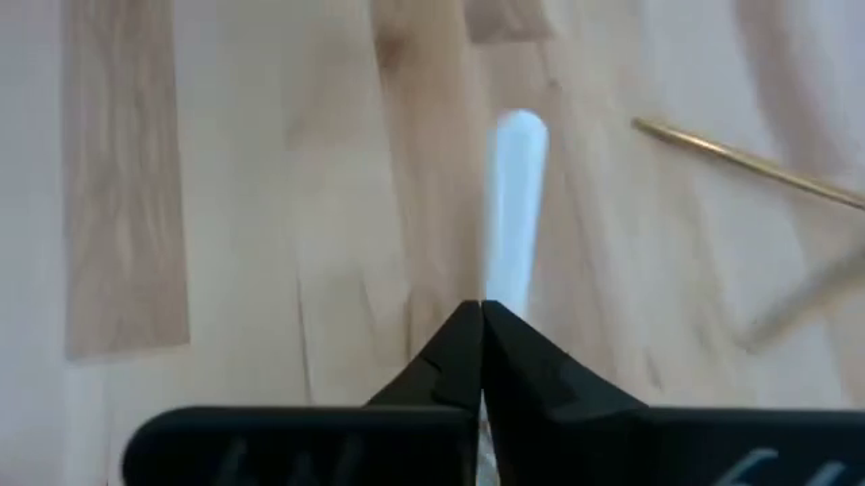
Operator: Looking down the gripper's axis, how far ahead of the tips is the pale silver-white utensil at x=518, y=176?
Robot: The pale silver-white utensil at x=518, y=176: 3.8 in.
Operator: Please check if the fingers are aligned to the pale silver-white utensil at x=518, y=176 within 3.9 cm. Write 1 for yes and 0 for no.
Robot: 1
